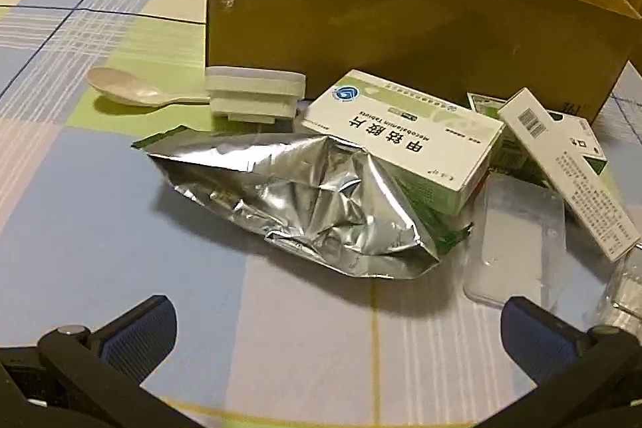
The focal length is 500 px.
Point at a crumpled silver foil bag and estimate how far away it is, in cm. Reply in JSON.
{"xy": [310, 203], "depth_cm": 26.0}
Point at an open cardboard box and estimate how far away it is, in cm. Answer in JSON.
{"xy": [416, 23], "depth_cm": 33.1}
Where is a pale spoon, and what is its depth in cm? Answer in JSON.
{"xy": [137, 90], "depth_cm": 33.9}
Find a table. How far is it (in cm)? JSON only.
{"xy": [17, 170], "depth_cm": 27.3}
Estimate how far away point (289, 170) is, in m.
0.26
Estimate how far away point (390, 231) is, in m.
0.24
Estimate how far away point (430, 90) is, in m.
0.37
